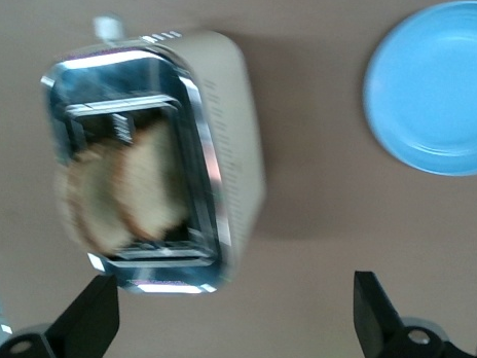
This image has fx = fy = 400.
Operator: How much does the bread slice at pixel [147, 176] measure along its longest side? I need it in cm.
Robot: 9.8 cm
Operator: How wide is the bread slice at pixel [147, 176] from the gripper's point of view? I need it in cm.
Robot: 6.1 cm
Operator: Which is further into the scene, the bread slice at pixel [147, 176] or the blue plate at pixel [462, 88]?
Robot: The blue plate
